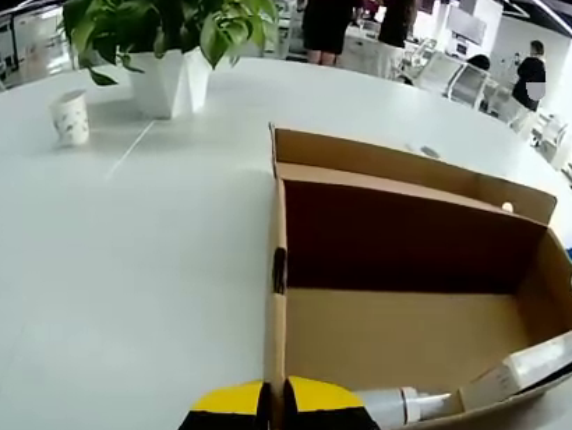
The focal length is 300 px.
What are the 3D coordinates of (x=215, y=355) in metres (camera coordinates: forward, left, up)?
(0.189, 0.050, -0.099)

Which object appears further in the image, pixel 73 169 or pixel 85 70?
pixel 85 70

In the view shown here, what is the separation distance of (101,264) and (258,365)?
0.172 metres

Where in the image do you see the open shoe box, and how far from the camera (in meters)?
(422, 335), 0.214 meters

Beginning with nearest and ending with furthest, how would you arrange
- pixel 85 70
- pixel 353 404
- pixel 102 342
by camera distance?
pixel 353 404
pixel 102 342
pixel 85 70

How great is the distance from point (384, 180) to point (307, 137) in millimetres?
107

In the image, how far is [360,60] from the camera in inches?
99.84

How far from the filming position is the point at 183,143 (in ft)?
1.341

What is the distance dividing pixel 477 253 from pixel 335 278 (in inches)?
5.68

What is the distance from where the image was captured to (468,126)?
72.8 cm

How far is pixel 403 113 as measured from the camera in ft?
2.151

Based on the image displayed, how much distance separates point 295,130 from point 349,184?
15.9cm

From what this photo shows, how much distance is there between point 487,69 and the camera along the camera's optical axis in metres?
2.306

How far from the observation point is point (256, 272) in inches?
9.85

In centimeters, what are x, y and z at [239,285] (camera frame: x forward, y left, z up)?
(23.8, 3.9, -5.8)

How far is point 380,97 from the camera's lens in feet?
2.407

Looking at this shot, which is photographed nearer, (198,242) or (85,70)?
(198,242)

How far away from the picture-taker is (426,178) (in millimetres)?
361
